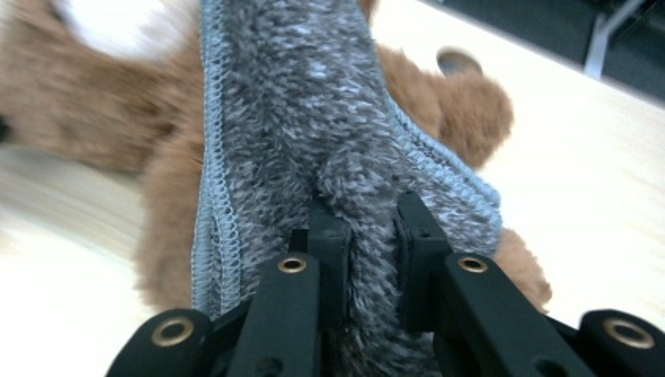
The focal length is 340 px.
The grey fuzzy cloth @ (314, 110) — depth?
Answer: 8.9 cm from the camera.
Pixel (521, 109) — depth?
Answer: 32.6 cm from the camera.
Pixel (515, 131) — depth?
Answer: 31.0 cm from the camera.
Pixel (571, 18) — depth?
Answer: 161.7 cm from the camera.
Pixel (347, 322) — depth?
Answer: 8.2 cm from the camera.
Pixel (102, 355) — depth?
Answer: 18.3 cm from the camera.
